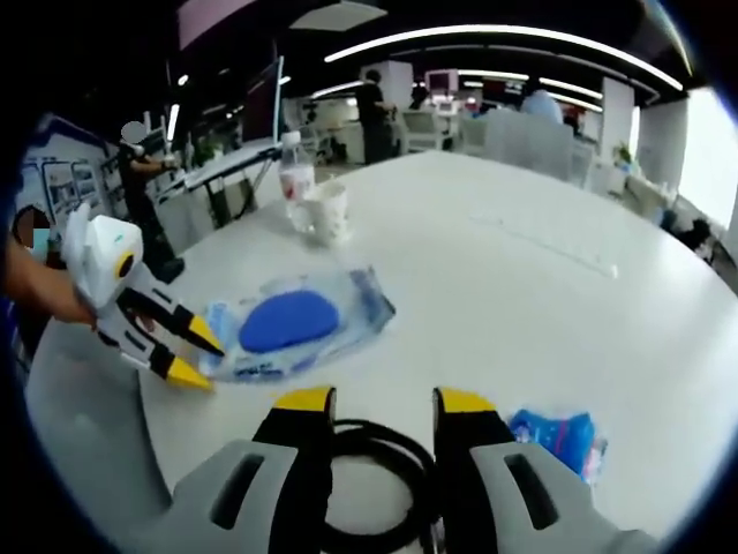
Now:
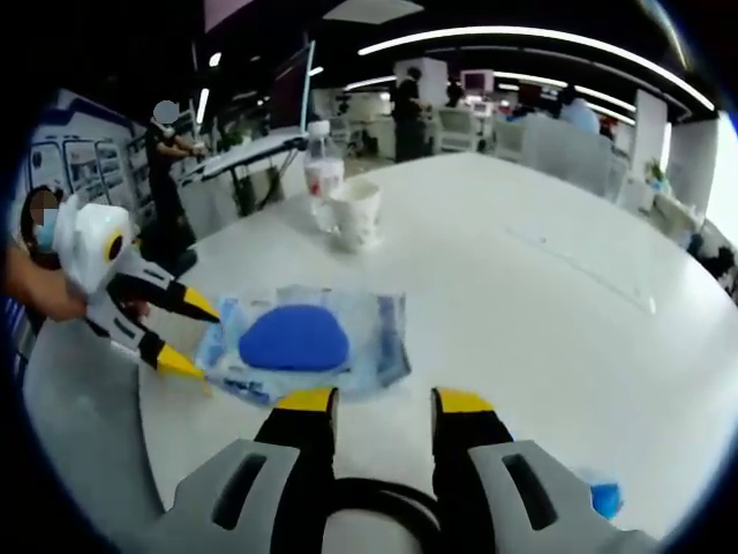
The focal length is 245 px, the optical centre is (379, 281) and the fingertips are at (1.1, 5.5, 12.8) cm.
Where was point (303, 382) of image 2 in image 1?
[302, 353]
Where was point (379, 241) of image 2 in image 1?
[350, 235]
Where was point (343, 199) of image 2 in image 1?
[315, 199]
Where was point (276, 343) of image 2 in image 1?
[272, 326]
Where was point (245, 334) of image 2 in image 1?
[242, 326]
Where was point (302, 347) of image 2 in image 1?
[295, 325]
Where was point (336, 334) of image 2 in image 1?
[325, 306]
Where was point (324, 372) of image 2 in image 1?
[323, 338]
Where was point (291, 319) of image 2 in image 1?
[282, 305]
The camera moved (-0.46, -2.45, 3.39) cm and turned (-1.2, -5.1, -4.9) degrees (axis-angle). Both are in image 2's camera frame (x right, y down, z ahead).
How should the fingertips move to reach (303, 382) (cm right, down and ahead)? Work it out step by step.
Match in image 1: (302, 353)
Lens distortion: too large to triangulate
Depth ≈ 18.4 cm
Right of the camera ≈ -6.3 cm
Down from the camera ≈ 8.4 cm
Offset = (right, down, depth) - fingertips = (-6.3, 8.4, 18.4) - (1.1, 5.5, 12.8) = (-7.4, 2.9, 5.6) cm
Between the fingers? no
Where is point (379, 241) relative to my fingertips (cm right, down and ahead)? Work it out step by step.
Match in image 1: (350, 235)
Lens distortion: too large to triangulate
Depth ≈ 35.3 cm
Right of the camera = (x - centre x) × depth / focal length = (379 - 379) × 35.3 / 245 = 0.0 cm
Down from the camera = (y - centre y) × depth / focal length = (241 - 281) × 35.3 / 245 = -5.8 cm
Offset = (right, down, depth) - fingertips = (0.0, -5.8, 35.3) - (1.1, 5.5, 12.8) = (-1.1, -11.3, 22.5) cm
Between the fingers? no
